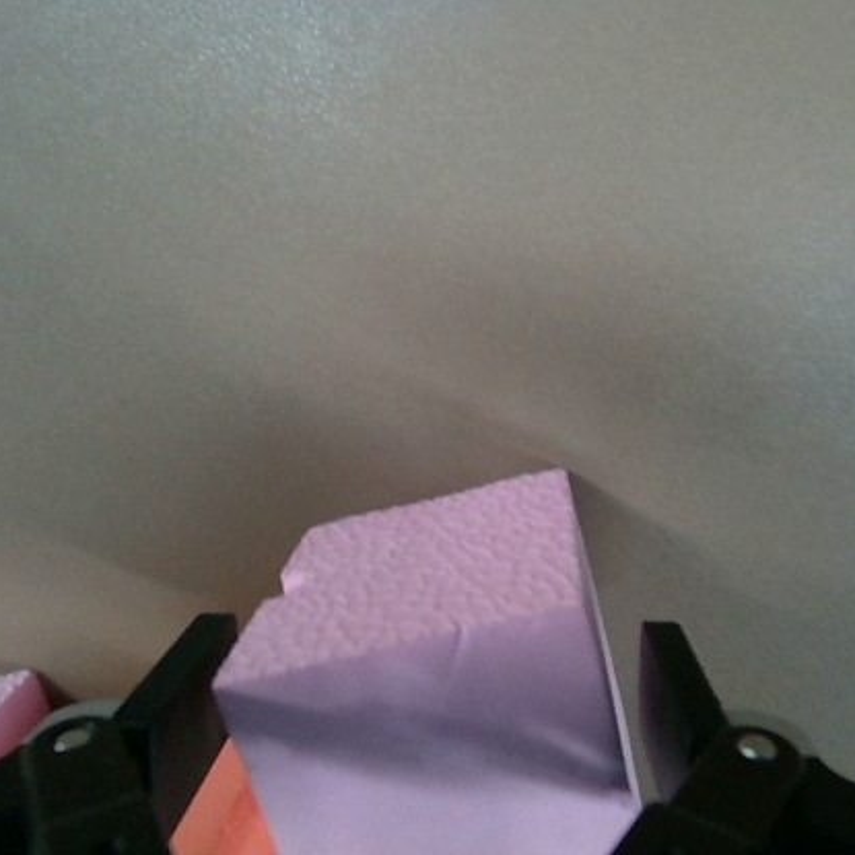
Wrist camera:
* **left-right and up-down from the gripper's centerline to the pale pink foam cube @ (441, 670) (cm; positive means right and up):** [0, 2]
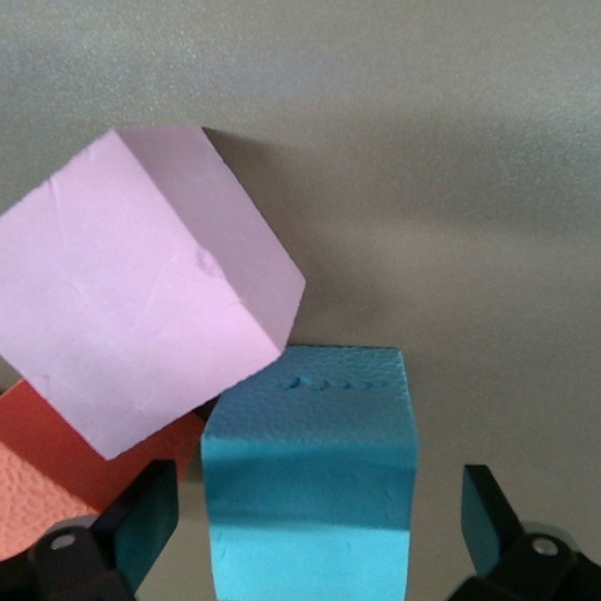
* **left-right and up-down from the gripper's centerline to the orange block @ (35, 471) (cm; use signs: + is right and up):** [-7, 2]
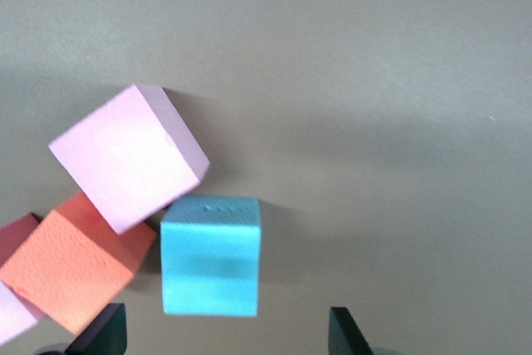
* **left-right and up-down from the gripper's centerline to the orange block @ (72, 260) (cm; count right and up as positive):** [-10, 2]
